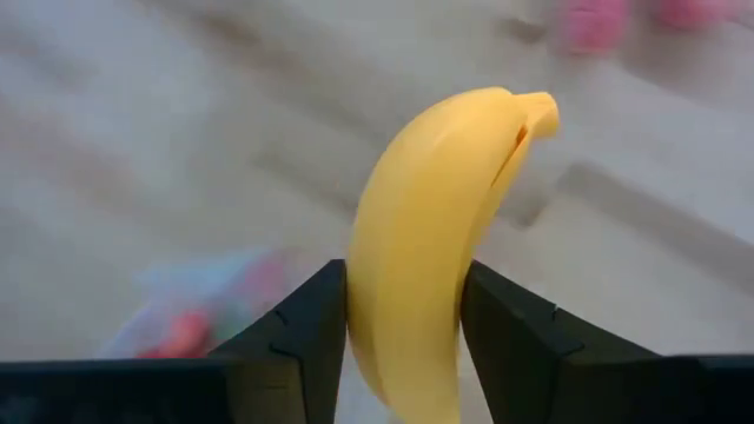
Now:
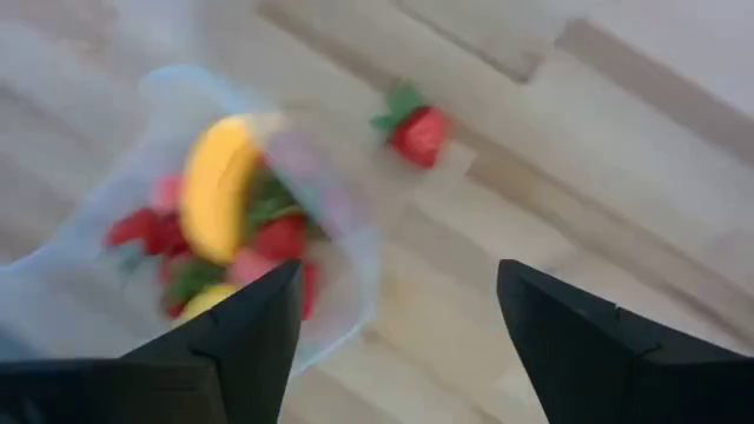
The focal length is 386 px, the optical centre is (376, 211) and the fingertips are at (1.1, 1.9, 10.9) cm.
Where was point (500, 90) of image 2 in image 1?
[504, 233]
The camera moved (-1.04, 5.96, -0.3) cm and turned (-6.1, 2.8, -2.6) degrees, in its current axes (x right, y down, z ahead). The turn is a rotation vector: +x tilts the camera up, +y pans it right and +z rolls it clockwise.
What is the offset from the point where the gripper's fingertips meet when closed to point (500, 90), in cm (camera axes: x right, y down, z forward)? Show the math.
Match in image 1: (504, 233)
Lens distortion: small
Corrected for the turn = (504, 233) rotated by (6.1, -2.8, 2.6) degrees = (483, 197)
Shift in y = 197 − 90 = 107 px
Pixels from centre = 197 − 211 = -14 px
Depth = (focal length × move down − pixels from centre × move ahead) ÷ shift = (386 × 5.96 − (-14) × (-0.3)) ÷ 107 = (2300.56 − 4.2) ÷ 107 = 2296.36 ÷ 107 = 21.5 cm
Right of the camera = (x − centre x) × depth ÷ focal length = (500 − 376) × 21.5 ÷ 386 = 6.9 cm
Down from the camera = (y − centre y) × depth ÷ focal length = (90 − 211) × 21.5 ÷ 386 = -6.7 cm
From the fingertips = (right, down, depth) − fingertips = (6.9, -6.7, 21.5) − (1.1, 1.9, 10.9) = (5.8, -8.6, 10.6) cm
Between the fingers? no
